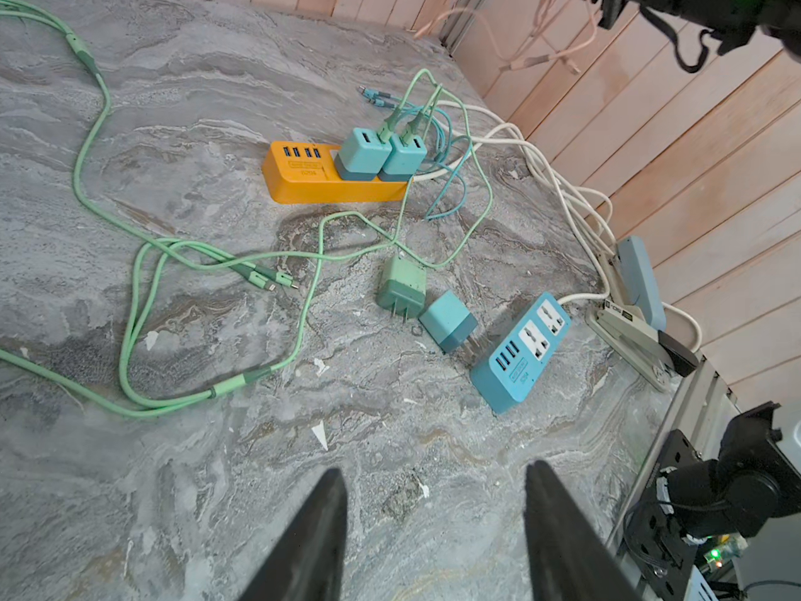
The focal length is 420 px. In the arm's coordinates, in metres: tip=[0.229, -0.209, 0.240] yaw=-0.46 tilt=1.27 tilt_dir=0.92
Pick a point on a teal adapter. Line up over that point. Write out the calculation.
Teal adapter: at (445, 319)
Spot straight below the gripper: (232, 591)
Gap right in the image ≈ 0.128 m
Gap up in the image ≈ 0.194 m
Image right, in the arm's axes = (cos(yaw), sin(yaw)) = (cos(-0.46), sin(-0.46)) = (0.896, -0.444)
Image up, in the arm's axes = (-sin(yaw), cos(yaw)) = (0.444, 0.896)
Move = gap right × image right + gap up × image up = 0.128 × (0.896, -0.444) + 0.194 × (0.444, 0.896) = (0.201, 0.117) m
New position = tip + move = (0.229, -0.209) + (0.201, 0.117) = (0.430, -0.092) m
Distance to move = √(0.201² + 0.117²) = 0.233 m
Lined up before the move (within 0.02 m)? 0.233 ≥ 0.02, so no
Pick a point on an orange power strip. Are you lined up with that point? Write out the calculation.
Orange power strip: at (298, 166)
Spot straight below the gripper: (232, 591)
Gap right in the image ≈ -0.038 m (measured in the arm's xy plane; from this camera angle, the point appears right of the landing spot)
Gap up in the image ≈ 0.290 m
Image right, in the arm's axes = (cos(yaw), sin(yaw)) = (cos(-0.46), sin(-0.46)) = (0.896, -0.444)
Image up, in the arm's axes = (-sin(yaw), cos(yaw)) = (0.444, 0.896)
Move = gap right × image right + gap up × image up = -0.038 × (0.896, -0.444) + 0.290 × (0.444, 0.896) = (0.095, 0.277) m
New position = tip + move = (0.229, -0.209) + (0.095, 0.277) = (0.324, 0.068) m
Distance to move = √(0.095² + 0.277²) = 0.293 m
Lined up (within 0.02 m)? 0.293 ≥ 0.02, so no
